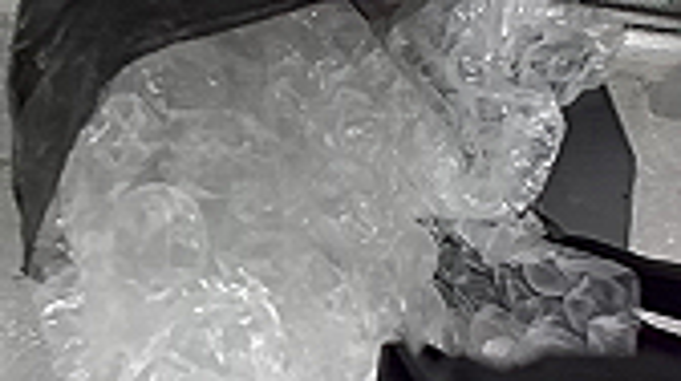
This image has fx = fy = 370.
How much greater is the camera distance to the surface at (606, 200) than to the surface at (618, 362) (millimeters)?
454 mm behind.
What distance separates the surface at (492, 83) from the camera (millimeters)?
Somewhere near 184 mm.
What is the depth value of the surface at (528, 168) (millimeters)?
I'd say 191 mm.
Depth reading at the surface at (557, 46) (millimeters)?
Close to 174 mm.
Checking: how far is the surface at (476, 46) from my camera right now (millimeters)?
Looks like 180 mm.
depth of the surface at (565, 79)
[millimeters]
Looks like 175 mm.
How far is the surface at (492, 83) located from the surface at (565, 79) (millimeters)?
They're about 32 mm apart.
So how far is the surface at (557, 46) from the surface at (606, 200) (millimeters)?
approx 477 mm
